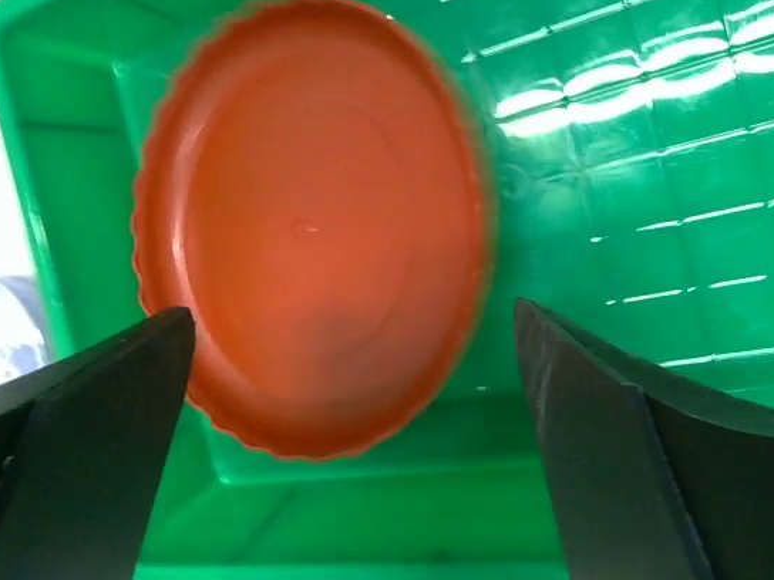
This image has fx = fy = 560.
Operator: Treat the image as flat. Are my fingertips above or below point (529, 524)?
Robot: The fingertips appear above point (529, 524) in the image.
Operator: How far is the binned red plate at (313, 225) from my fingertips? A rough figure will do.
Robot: About 0.09 m from the binned red plate.
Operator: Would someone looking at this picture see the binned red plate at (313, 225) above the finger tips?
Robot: Yes.
